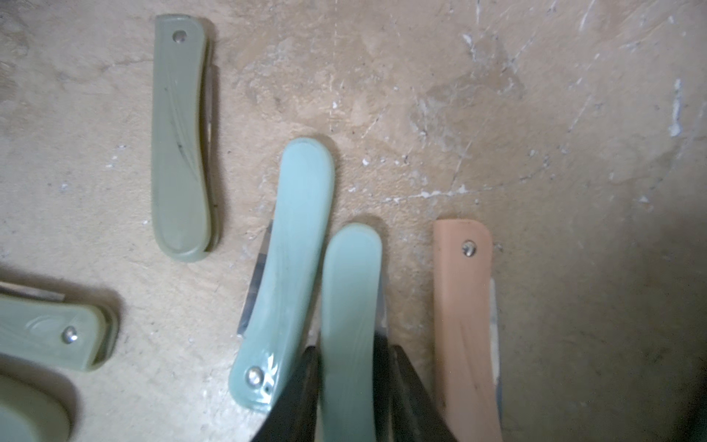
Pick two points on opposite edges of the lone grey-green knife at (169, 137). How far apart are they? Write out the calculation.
True size ≈ 1.9 cm
Opposite edges: (151, 138), (201, 137)
Size in the image = √((201 − 151)² + (138 − 137)²) = 50 px
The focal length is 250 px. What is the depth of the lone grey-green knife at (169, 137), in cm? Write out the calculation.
Depth = focal length × true size ÷ size in the image = 250 × 1.9 ÷ 50 = 9.5 cm
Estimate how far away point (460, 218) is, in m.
0.10
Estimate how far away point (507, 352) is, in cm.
9.9
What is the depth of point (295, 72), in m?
0.11
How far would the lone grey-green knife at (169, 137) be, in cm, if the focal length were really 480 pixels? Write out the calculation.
Depth = focal length × true size ÷ size in the image = 480 × 1.9 ÷ 50 = 18.2 cm
